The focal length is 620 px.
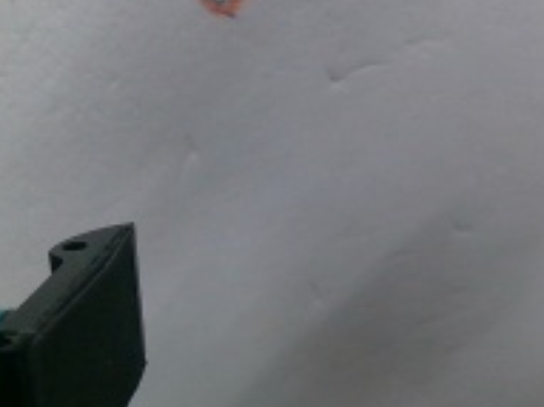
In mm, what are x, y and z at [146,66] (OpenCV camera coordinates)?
(-29, -32, 148)

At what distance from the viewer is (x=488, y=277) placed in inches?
5.84

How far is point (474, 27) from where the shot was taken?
0.447 ft

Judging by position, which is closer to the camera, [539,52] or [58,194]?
[539,52]

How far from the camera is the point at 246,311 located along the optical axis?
158 mm

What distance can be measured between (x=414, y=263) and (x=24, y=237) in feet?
0.327

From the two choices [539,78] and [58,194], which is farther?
[58,194]

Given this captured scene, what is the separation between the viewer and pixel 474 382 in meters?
0.155

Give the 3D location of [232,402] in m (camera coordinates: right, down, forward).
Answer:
(-0.011, 0.054, 0.165)

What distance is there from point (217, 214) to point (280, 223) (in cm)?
1.6

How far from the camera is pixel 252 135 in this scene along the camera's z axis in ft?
0.485

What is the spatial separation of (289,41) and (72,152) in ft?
0.196

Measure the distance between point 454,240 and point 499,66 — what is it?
4.1cm

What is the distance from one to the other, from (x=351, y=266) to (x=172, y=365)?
0.183 ft

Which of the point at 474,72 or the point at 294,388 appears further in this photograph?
the point at 294,388

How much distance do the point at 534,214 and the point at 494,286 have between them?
0.065 feet

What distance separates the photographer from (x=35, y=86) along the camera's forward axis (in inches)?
6.01

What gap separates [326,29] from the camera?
14.1 centimetres

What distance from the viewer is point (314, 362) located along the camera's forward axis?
15.9 cm

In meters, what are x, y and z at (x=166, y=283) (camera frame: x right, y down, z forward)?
(-0.027, 0.021, 0.159)

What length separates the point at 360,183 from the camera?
0.482ft
